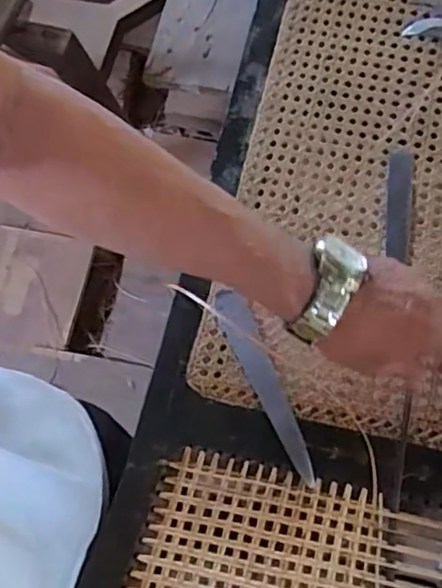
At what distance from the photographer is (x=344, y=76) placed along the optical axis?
573 mm

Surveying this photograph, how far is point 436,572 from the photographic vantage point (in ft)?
1.441

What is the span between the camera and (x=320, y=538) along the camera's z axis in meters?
0.461

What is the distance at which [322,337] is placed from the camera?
0.398 meters

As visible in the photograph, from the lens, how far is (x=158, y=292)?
1.370m

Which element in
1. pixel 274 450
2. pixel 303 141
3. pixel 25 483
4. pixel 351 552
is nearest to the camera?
pixel 25 483

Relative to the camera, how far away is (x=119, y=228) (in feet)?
1.289

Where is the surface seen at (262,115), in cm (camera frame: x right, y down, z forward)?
(4.2, -17.0, 57.7)

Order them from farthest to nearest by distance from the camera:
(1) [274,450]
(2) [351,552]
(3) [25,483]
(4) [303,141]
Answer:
(4) [303,141] > (1) [274,450] > (2) [351,552] > (3) [25,483]

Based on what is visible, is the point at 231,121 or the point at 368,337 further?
the point at 231,121

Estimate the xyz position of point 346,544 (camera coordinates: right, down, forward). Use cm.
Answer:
(10.0, 19.7, 45.7)

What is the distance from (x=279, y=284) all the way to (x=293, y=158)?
211mm

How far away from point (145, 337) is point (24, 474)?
0.982m

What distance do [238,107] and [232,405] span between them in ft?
0.948

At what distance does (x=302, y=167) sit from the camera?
1.837ft

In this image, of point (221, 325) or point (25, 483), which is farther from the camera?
point (221, 325)

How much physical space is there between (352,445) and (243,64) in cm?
37.8

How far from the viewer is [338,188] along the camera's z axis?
1.809ft

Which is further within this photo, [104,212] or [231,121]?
[231,121]

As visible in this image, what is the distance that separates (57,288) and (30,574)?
110.7 centimetres

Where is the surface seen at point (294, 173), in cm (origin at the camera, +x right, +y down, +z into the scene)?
(7.1, -11.3, 56.2)

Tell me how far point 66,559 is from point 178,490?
0.336ft

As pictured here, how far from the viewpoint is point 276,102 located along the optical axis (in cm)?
58.1
